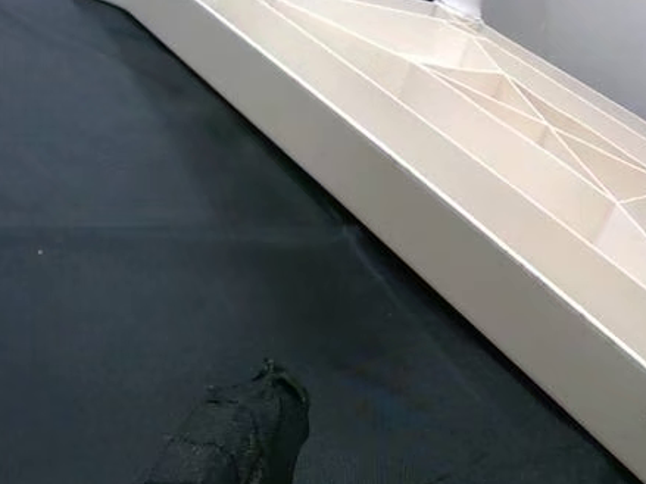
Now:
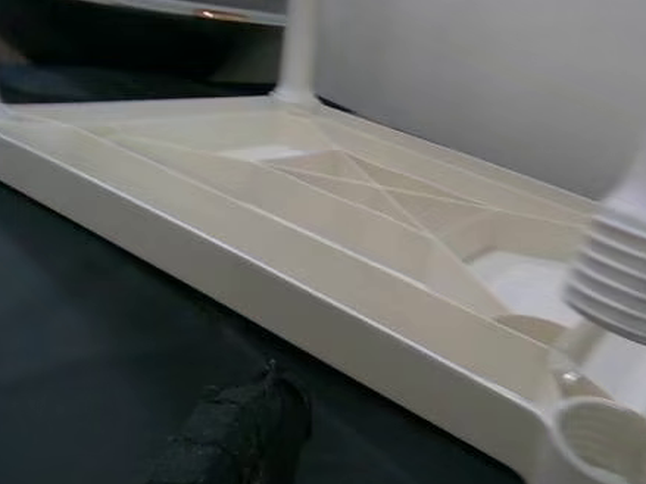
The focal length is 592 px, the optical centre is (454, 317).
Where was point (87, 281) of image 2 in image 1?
[200, 144]
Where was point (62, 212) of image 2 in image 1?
[191, 62]
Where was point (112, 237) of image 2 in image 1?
[240, 102]
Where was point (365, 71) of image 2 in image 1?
[539, 4]
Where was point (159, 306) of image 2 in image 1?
[275, 195]
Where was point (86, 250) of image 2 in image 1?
[207, 110]
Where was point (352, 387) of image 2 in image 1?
[491, 359]
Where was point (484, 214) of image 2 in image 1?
out of view
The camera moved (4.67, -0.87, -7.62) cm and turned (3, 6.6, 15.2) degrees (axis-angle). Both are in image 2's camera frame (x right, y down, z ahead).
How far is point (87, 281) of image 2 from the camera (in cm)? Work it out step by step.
In image 1: (200, 144)
Lens distortion: small
Without the rotation = (200, 144) rotated by (-3, -6.6, -15.2) degrees = (84, 252)
Shift in y = 252 - 281 = -29 px
Pixels from centre = 252 - 317 = -65 px
Depth = (focal length * move down - pixels from centre * move ahead) / shift = (592 * (-0.87) - (-65) * (-7.62)) / (-29) = (-515.04 - 495.3) / (-29) = -1010.34 / (-29) = 34.8 cm
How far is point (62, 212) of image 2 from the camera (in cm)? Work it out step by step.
In image 1: (191, 62)
Lens distortion: small
Without the rotation = (191, 62) rotated by (-3, -6.6, -15.2) degrees = (53, 172)
Shift in y = 172 - 212 = -40 px
Pixels from centre = 172 - 317 = -145 px
Depth = (focal length * move down - pixels from centre * move ahead) / shift = (592 * (-0.87) - (-145) * (-7.62)) / (-40) = (-515.04 - 1104.9) / (-40) = -1619.94 / (-40) = 40.5 cm
